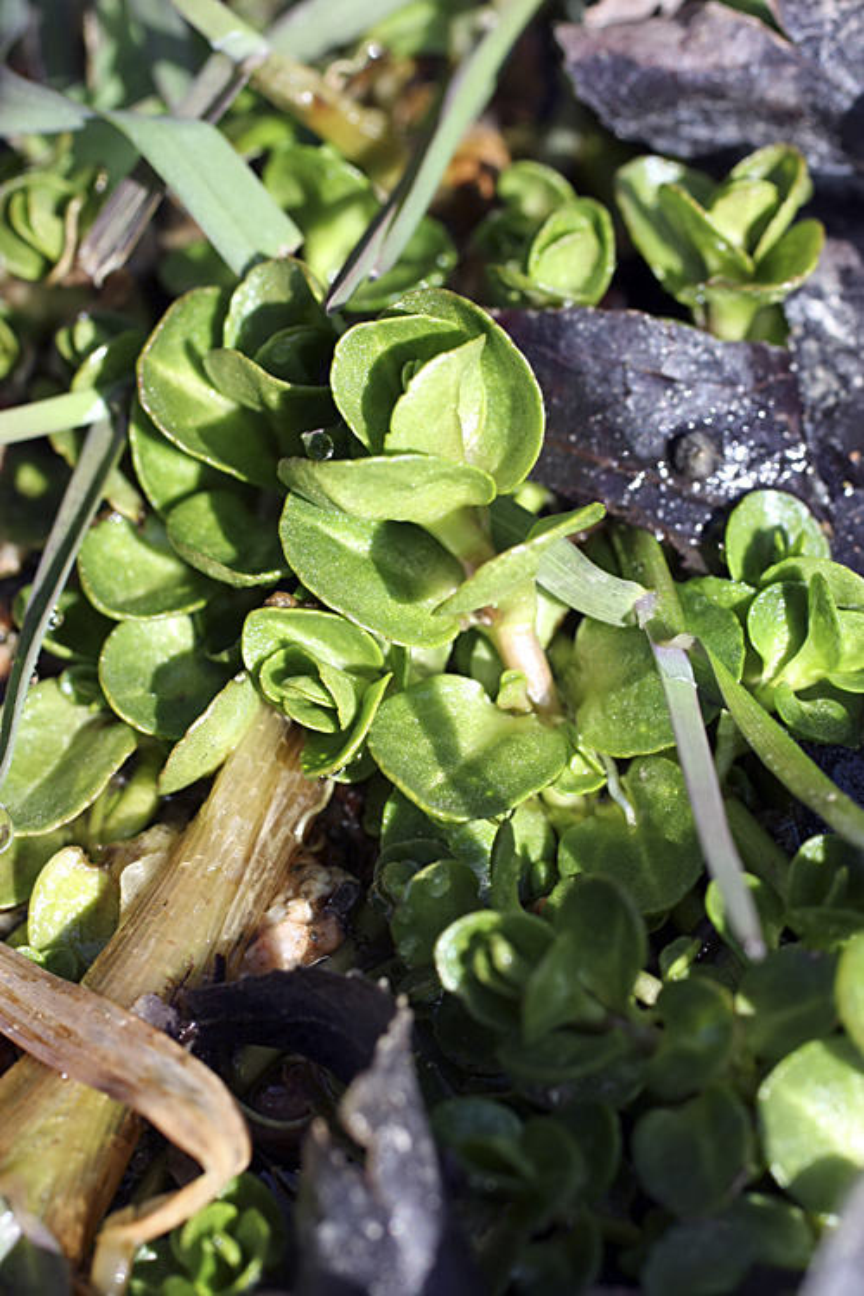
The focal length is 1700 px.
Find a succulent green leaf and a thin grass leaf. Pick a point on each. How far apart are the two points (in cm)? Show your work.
Succulent green leaf: pixel (391, 486), depth ≈ 8.6 cm
Thin grass leaf: pixel (707, 794), depth ≈ 8.0 cm
Difference in the image plane ≈ 2.1 cm
Depth difference = 8.6 − 8.0 = 0.6 cm
Distance = √(difference in the image plane² + depth difference²) = √(2.1² + 0.6²) = 2.2 cm
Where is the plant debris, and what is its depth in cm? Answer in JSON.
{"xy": [660, 415], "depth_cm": 10.2}
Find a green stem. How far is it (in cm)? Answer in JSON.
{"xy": [526, 648], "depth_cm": 9.5}
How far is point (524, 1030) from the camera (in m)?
0.078
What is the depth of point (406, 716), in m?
0.092
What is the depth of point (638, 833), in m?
0.090
